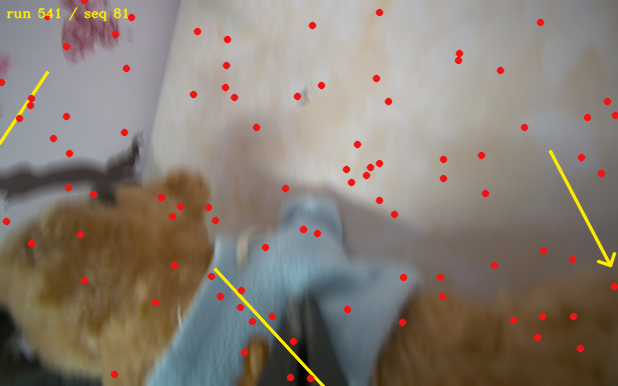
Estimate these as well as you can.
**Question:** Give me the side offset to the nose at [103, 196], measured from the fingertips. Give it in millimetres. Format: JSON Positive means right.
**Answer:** {"right_mm": -99}

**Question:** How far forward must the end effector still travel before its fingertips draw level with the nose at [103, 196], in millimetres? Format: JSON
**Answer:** {"estimate_mm": 36}

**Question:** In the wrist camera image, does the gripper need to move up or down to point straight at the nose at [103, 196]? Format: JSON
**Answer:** {"estimate": "up"}

